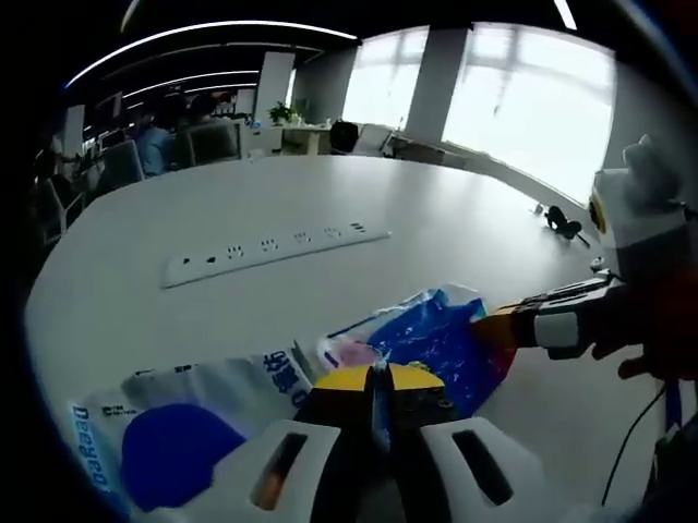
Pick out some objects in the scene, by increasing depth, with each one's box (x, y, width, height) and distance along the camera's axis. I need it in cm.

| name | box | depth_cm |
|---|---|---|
| white power strip | [161, 222, 229, 66] | 18.5 |
| office chair | [177, 119, 72, 49] | 113.1 |
| office chair | [351, 124, 42, 33] | 207.4 |
| green potted plant | [268, 101, 29, 24] | 252.0 |

